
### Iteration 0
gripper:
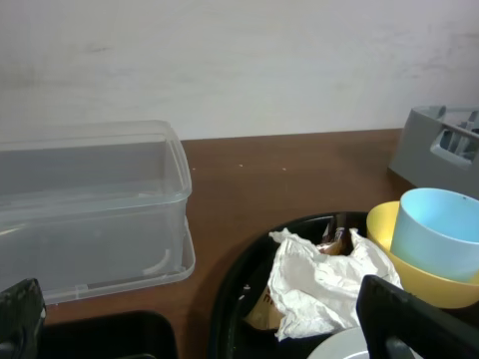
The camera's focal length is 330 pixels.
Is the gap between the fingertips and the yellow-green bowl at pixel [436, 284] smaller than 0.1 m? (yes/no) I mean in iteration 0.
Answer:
no

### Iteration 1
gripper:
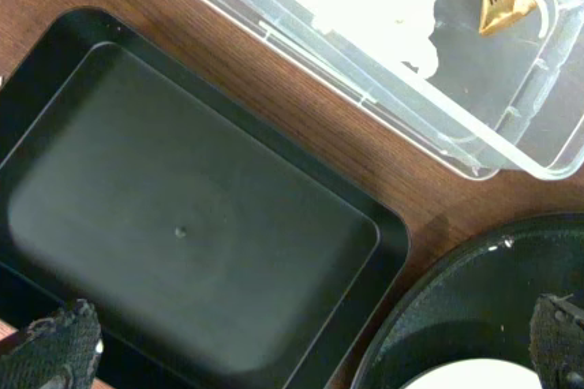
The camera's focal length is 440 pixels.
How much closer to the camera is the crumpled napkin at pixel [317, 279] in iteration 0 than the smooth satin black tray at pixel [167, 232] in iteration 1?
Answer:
0.049 m

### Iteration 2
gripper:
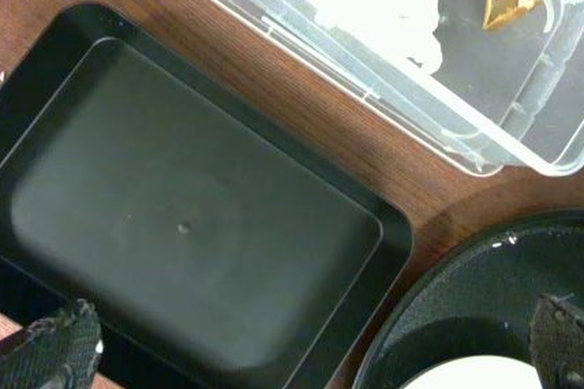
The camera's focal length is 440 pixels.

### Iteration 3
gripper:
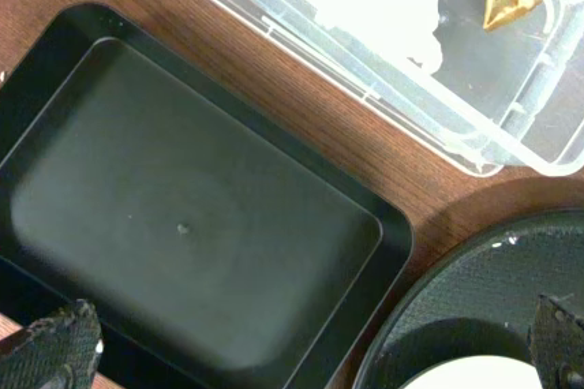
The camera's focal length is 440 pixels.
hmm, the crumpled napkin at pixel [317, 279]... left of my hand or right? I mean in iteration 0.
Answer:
right
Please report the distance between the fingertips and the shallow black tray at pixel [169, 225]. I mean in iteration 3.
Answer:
0.239 m
